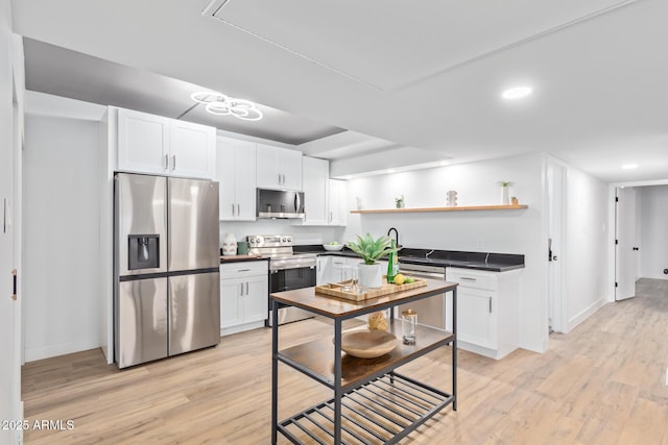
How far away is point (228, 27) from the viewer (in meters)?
1.49

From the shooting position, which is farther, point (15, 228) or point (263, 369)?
point (263, 369)

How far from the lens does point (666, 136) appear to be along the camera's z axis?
10.1 ft

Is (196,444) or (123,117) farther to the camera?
(123,117)

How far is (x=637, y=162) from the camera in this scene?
4.26 m

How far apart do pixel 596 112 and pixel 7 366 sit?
143 inches

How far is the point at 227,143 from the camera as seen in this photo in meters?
4.38

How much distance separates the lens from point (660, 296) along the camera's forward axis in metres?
6.39

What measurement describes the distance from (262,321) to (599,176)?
18.5ft

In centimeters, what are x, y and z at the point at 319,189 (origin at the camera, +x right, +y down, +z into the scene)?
(-23, -54, 553)

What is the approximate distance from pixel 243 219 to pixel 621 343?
4.78 metres

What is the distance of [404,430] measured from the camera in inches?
84.9

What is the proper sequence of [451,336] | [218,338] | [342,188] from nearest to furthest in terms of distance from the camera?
[451,336]
[218,338]
[342,188]

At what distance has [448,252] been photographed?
4.64m

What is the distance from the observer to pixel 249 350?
12.3 ft

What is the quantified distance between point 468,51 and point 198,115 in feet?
10.7

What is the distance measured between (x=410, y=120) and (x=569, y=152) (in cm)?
224

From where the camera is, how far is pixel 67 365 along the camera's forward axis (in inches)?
131

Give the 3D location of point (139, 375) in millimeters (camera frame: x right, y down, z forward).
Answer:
(-1779, 1402, 3152)

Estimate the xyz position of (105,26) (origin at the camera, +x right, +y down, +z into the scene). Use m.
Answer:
(-0.99, -0.85, 1.50)

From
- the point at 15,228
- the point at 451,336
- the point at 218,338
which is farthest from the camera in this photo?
the point at 218,338

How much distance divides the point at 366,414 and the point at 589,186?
5024 millimetres

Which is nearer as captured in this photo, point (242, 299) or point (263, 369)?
point (263, 369)
